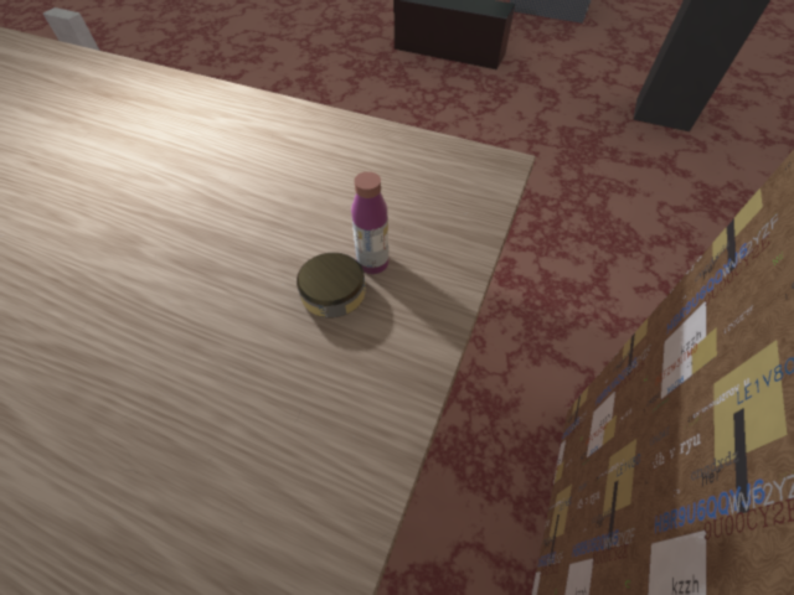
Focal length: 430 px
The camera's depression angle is 54 deg.
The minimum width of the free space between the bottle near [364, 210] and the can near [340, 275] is 0.008 m.
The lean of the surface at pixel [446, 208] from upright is 90 deg.
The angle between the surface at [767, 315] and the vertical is 0 deg.
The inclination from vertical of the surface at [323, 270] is 90 deg.
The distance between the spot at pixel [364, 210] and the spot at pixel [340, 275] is 0.090 m.
